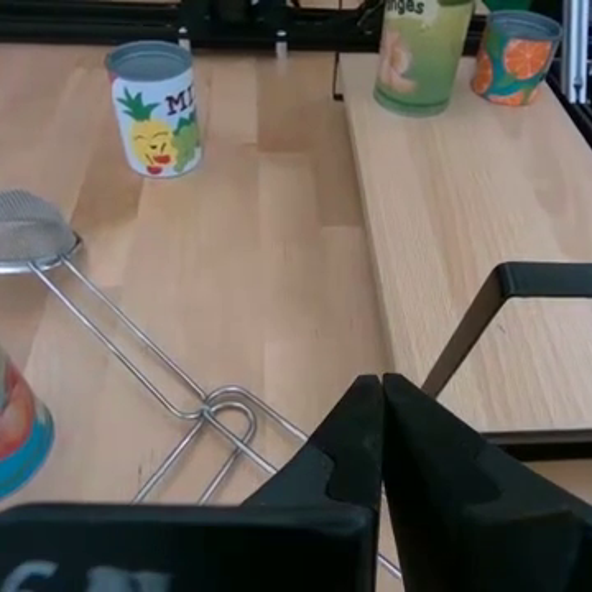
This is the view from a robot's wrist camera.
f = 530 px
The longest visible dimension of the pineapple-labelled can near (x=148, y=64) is 101 millimeters.
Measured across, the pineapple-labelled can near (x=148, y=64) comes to 59 millimeters.
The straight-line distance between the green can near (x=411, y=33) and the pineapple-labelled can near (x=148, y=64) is 199 millimeters.
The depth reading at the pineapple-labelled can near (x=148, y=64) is 396 millimeters.
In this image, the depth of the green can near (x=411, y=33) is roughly 400 millimeters.
